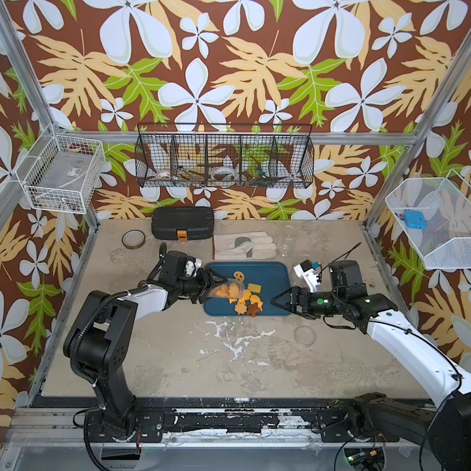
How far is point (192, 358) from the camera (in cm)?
87.7
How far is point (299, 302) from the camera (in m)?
0.70
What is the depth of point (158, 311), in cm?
69.5
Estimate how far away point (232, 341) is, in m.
0.91
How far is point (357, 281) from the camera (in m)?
0.64
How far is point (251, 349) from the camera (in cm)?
89.5
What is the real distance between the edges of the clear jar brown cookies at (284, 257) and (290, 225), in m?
0.14
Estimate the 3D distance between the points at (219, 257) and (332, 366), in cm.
52.1
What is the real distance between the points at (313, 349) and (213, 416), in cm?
35.9
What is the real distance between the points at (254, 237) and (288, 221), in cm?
20.1
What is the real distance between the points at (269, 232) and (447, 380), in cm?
81.8
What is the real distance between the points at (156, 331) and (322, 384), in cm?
52.5
